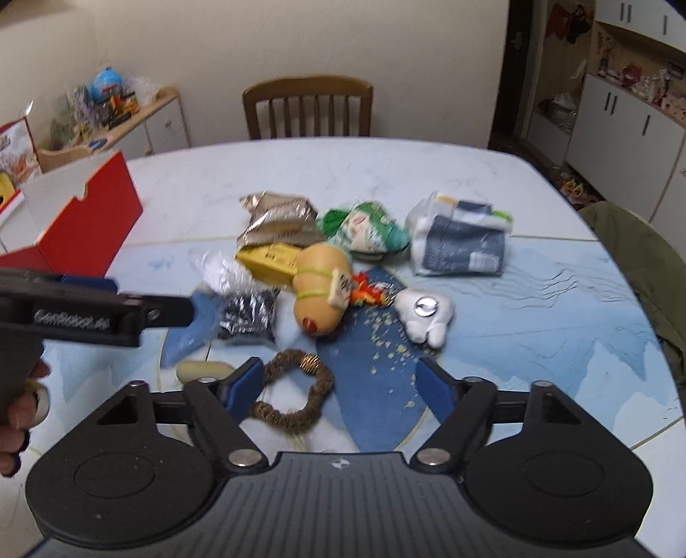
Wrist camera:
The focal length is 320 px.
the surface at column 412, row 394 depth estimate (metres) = 0.23
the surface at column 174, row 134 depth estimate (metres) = 1.01
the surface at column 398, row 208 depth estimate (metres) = 0.40
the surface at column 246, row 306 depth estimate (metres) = 0.27
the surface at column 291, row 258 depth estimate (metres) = 0.29
